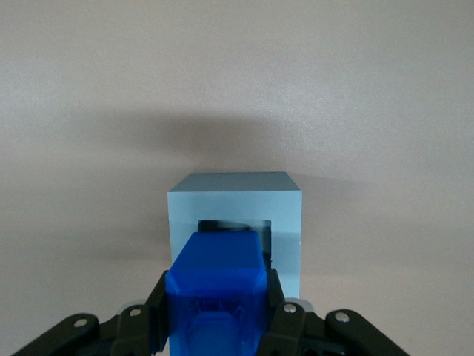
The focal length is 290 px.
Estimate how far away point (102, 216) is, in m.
0.28
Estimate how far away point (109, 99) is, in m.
0.26
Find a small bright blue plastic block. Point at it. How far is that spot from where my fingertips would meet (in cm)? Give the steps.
Where the fingertips would meet: pixel (222, 276), depth: about 15.5 cm
Small bright blue plastic block: pixel (216, 278), depth: about 12.9 cm
Ahead = object depth - fingertip depth = 12.9 - 15.5 = -2.6 cm
Right of the fingertips: about -0.1 cm
Down from the fingertips: about -0.8 cm
Total distance = sqrt(ahead^2 + right^2 + down^2) = sqrt((-2.6)^2 + (-0.1)^2 + (-0.8)^2) = 2.7 cm
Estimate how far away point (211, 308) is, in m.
0.12
